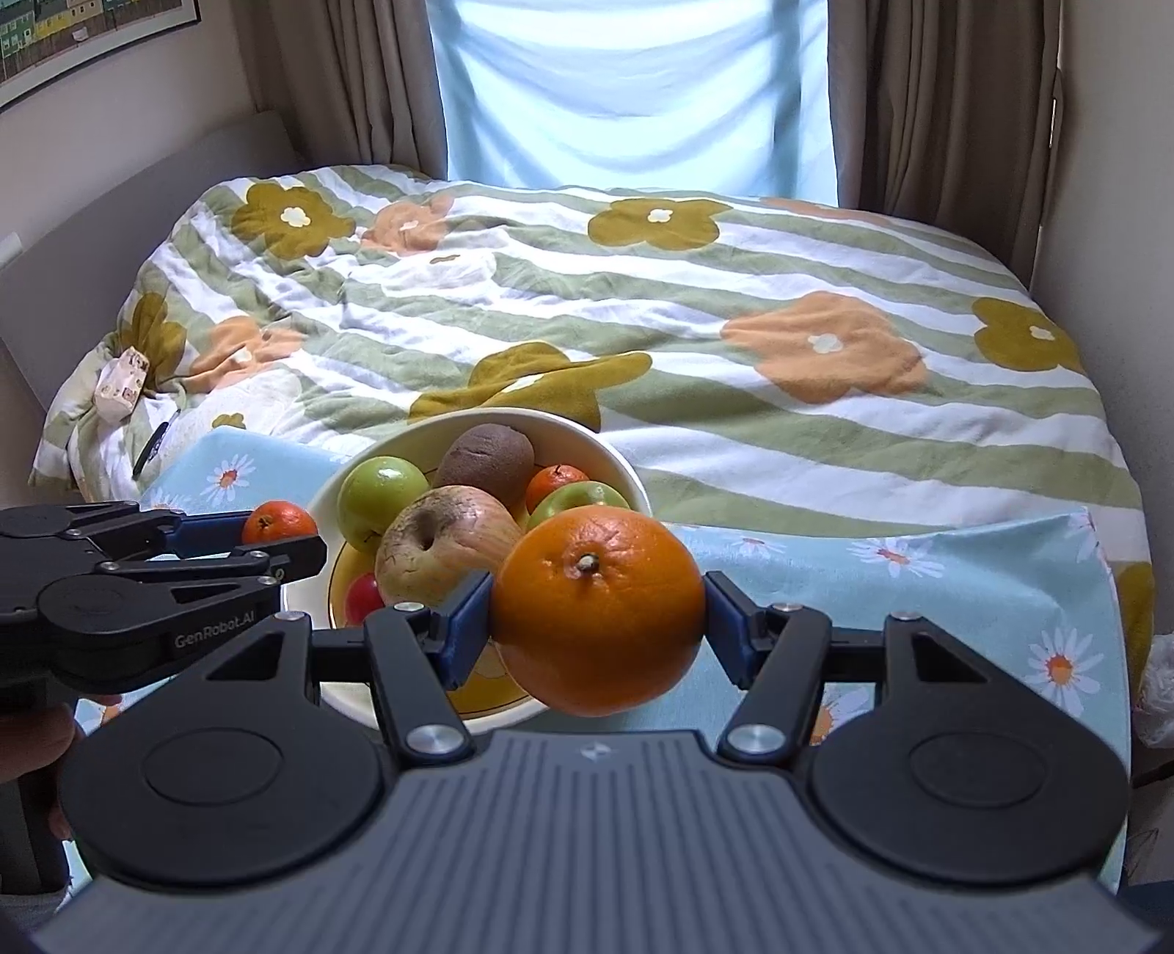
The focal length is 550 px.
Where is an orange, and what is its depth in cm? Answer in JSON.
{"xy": [596, 607], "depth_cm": 11.2}
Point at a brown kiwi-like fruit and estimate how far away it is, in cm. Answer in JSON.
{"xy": [491, 459], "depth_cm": 29.5}
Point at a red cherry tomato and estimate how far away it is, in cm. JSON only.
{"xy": [368, 591], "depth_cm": 24.9}
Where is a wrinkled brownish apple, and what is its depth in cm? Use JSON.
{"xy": [454, 531], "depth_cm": 22.3}
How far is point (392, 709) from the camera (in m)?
0.06
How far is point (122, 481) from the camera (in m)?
0.67
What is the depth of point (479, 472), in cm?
29.0
